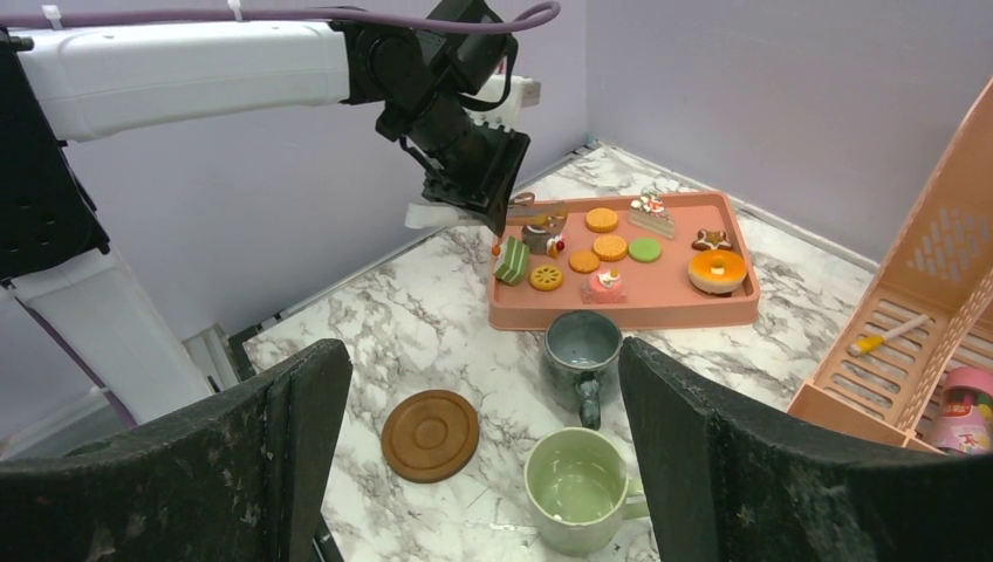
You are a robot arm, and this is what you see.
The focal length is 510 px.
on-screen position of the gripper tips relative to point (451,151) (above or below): Below
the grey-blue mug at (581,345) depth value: 54.4 cm
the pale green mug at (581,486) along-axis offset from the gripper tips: 8.2 cm
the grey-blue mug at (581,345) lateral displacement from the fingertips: Right: 9.4 cm
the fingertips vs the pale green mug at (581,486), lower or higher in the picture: Higher
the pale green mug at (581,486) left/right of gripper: Right
